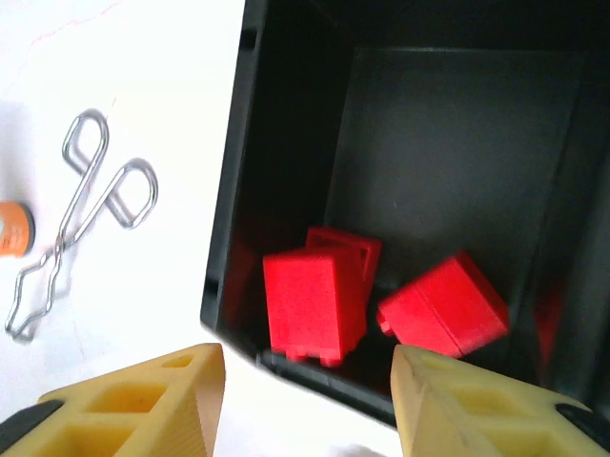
Q: Please find the distance between the red lego at 312,283 and the gripper's fingertips. Roughly is fine.
A: 53mm.
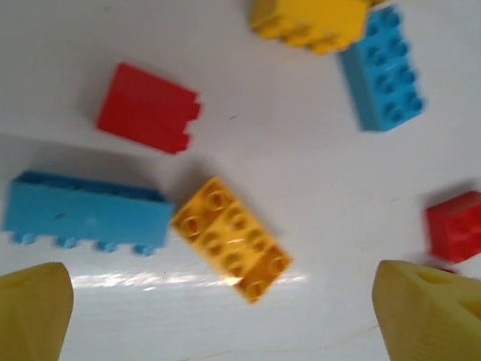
Q: Please find the distance between the small blue lego at 380,74 and the gripper's fingertips. Roughly is fine.
A: 156mm.
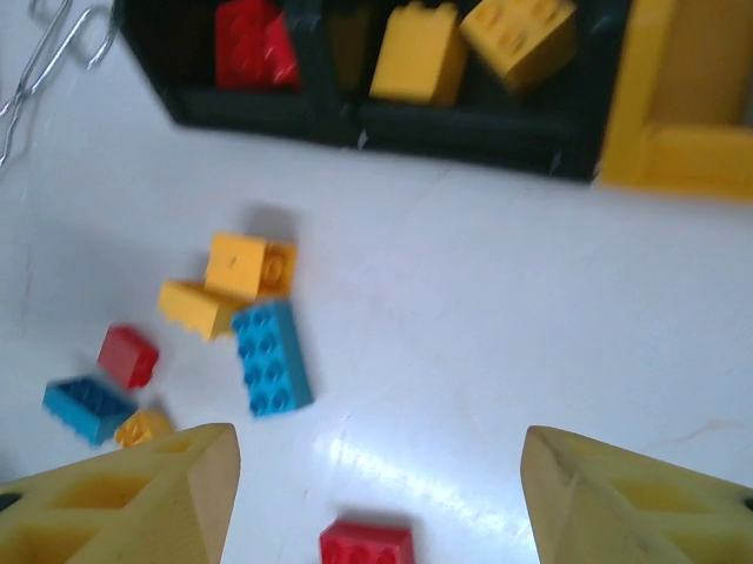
Q: Please find the distance between the blue lego at 275,378 and the gripper's fingertips. Roughly is fine.
A: 175mm.
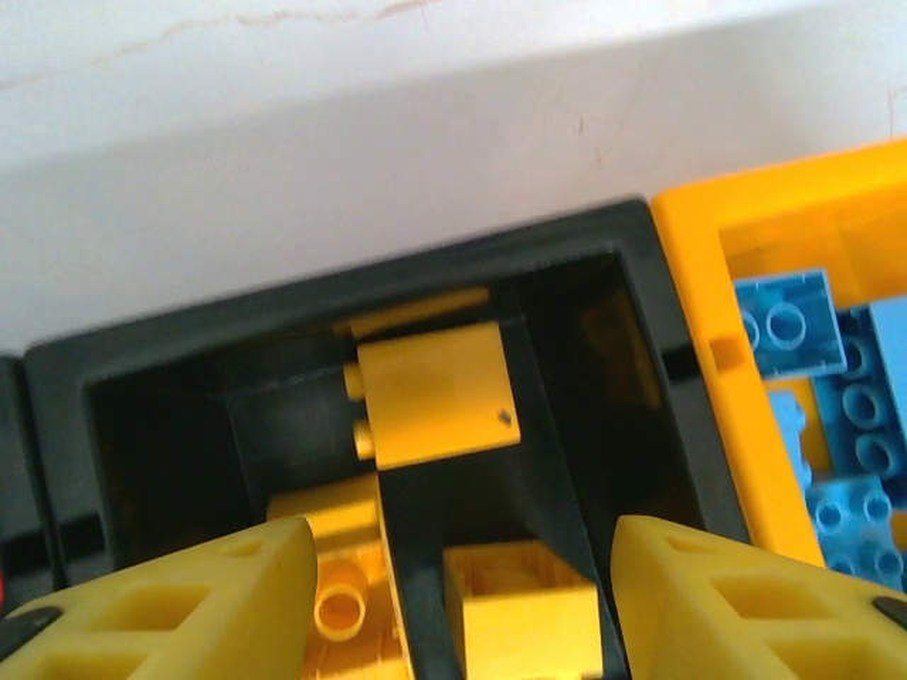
Q: Please find the distance between the yellow lego at 520,609 and the gripper's fingertips. Roughly is fine.
A: 44mm.
